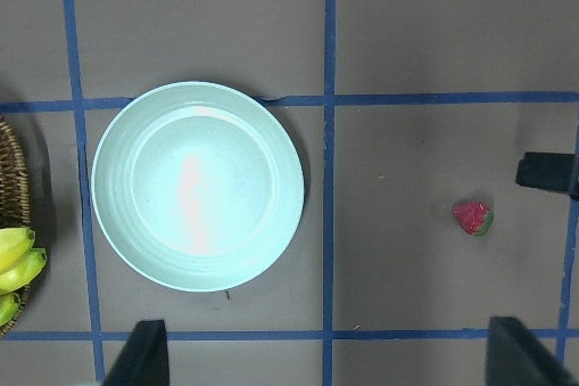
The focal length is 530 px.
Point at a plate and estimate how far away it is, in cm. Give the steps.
Pixel: (199, 179)
Opposite edges: (91, 186), (303, 186)
Size in pixels = 303 - 91 = 212 px
Real size ~ 19.7 cm
Distance = focal length * real size / size in pixels = 530 * 19.7 / 212 = 49.2 cm
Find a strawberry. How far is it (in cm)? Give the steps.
Pixel: (474, 215)
Opposite edges: (455, 218), (493, 218)
Size in pixels = 493 - 455 = 38 px
Real size ~ 3.3 cm
Distance = focal length * real size / size in pixels = 530 * 3.3 / 38 = 46.0 cm
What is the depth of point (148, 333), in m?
0.133
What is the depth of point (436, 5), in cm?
48.1
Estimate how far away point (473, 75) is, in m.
0.493
